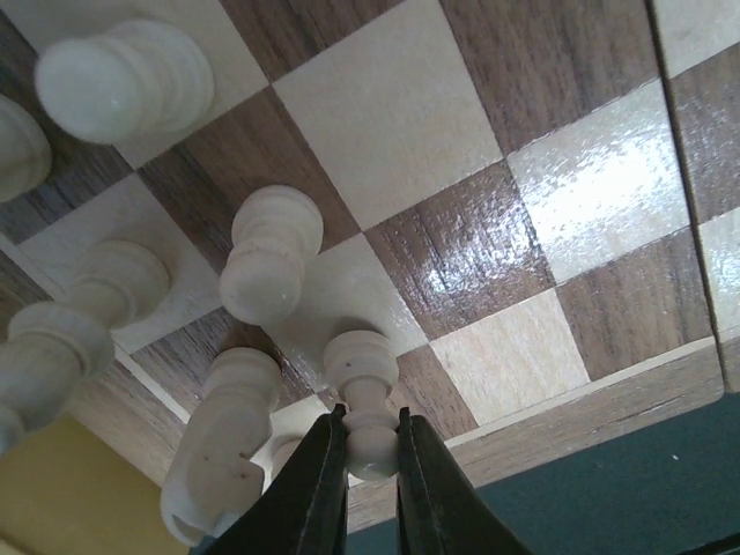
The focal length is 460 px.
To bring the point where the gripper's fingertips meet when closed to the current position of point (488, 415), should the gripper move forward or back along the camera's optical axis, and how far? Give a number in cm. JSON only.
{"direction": "forward", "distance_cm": 1.8}

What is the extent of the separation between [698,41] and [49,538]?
0.165 metres

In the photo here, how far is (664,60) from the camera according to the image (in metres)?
0.074

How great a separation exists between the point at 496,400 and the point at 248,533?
2.93 inches

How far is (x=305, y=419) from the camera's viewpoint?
11.2cm

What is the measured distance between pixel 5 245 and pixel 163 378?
41 mm

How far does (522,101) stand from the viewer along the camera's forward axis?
77mm

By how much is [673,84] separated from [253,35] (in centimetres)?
7.0

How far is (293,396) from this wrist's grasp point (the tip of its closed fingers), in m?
0.024

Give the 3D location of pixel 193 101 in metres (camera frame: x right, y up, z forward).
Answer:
(-0.027, 0.027, 0.068)

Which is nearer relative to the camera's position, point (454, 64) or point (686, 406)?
point (454, 64)

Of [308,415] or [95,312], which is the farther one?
[308,415]

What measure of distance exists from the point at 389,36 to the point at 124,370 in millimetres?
89

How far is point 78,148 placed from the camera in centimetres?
7.8

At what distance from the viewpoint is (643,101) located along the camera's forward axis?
0.254 ft

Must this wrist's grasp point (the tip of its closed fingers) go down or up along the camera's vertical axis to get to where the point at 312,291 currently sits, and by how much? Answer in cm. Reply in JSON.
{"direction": "up", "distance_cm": 3.1}

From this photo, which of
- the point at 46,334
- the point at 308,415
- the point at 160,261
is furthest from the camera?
the point at 308,415

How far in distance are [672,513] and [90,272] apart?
21.8 cm

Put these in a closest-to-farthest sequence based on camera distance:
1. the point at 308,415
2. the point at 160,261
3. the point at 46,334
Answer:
the point at 46,334 < the point at 160,261 < the point at 308,415

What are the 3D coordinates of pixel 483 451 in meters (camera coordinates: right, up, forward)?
(0.030, -0.045, 0.120)

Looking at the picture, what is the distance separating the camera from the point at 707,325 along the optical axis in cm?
10.2

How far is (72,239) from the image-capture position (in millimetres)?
86

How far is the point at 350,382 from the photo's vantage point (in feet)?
0.305

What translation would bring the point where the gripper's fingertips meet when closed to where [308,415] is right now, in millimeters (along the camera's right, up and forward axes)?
(-16, 0, 15)

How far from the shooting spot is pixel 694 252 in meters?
0.092

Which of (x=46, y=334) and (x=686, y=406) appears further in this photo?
(x=686, y=406)

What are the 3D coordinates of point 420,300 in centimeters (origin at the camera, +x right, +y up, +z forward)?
(1.0, -0.4, 9.6)
